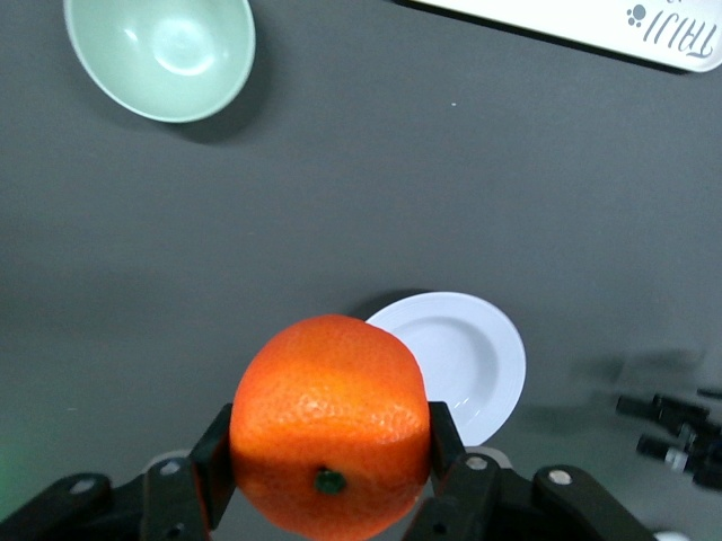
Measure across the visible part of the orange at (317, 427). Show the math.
Real size ≈ 5.9 cm
Edge pixels: (230, 427), (429, 427)
Apparent size = 429 - 230 = 199 px
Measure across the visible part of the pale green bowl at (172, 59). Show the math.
Real size ≈ 12.9 cm
Edge pixels: (80, 61), (252, 61)
Apparent size = 252 - 80 = 172 px
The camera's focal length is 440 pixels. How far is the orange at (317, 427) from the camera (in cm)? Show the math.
Depth = focal length · real size / apparent size = 440 · 5.9 / 199 = 13.0 cm
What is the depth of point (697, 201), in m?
0.502
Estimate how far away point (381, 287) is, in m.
0.481
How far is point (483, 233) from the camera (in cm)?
47.9
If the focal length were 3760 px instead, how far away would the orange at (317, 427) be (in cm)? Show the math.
Depth = focal length · real size / apparent size = 3760 · 5.9 / 199 = 111.5 cm
